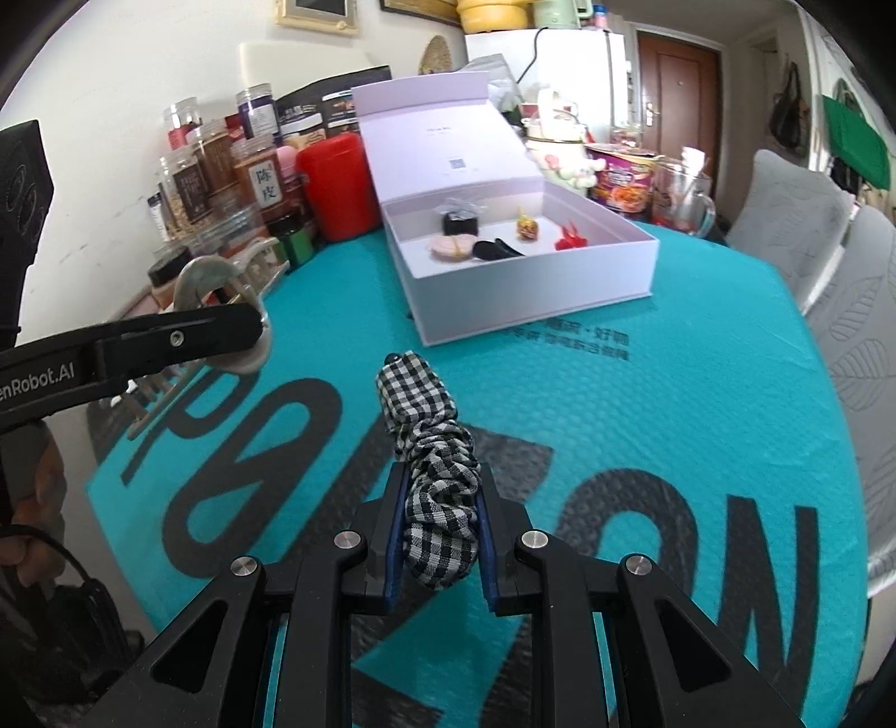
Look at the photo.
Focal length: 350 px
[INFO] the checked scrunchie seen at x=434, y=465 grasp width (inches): 0.9
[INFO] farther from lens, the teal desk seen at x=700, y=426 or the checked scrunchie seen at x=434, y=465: teal desk
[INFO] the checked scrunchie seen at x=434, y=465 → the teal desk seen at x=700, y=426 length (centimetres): 18.4
